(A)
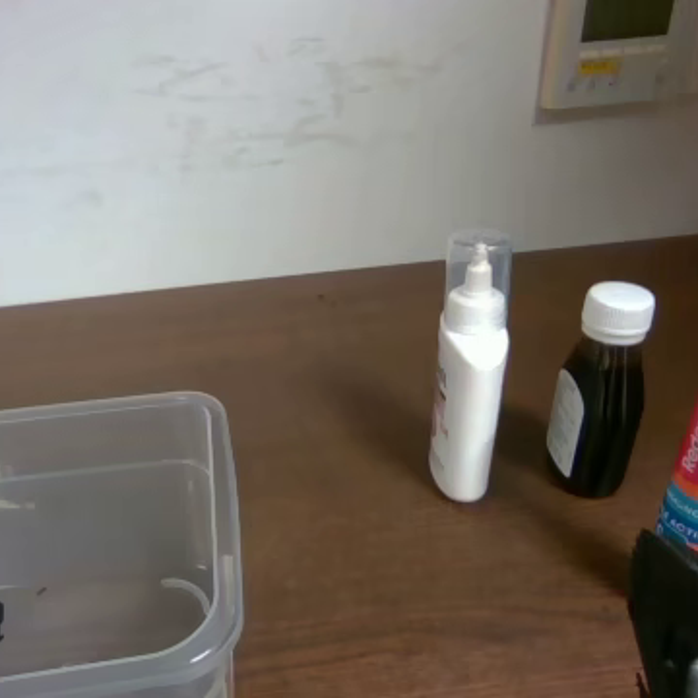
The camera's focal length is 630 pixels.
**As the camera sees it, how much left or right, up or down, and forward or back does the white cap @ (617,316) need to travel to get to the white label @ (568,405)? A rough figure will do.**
left: 1 cm, then down: 4 cm, then forward: 3 cm

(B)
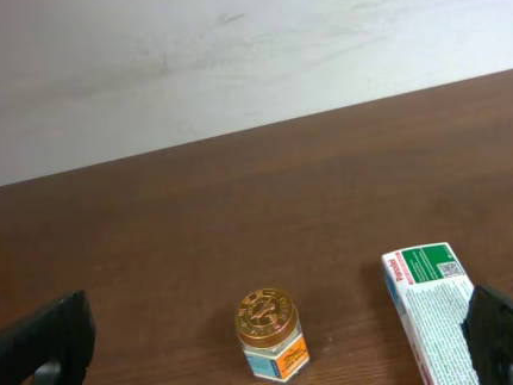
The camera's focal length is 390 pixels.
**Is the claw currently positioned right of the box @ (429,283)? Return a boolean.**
false

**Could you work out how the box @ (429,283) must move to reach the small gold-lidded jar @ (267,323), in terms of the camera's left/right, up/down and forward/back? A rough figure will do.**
left: 11 cm, then down: 2 cm, then back: 3 cm

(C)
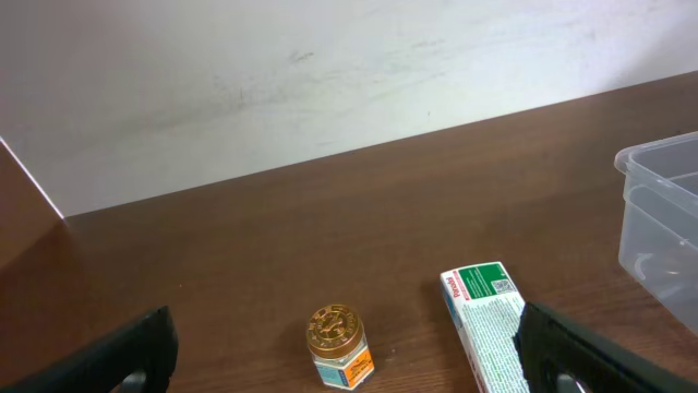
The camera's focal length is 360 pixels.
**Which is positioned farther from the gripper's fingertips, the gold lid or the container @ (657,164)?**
the container

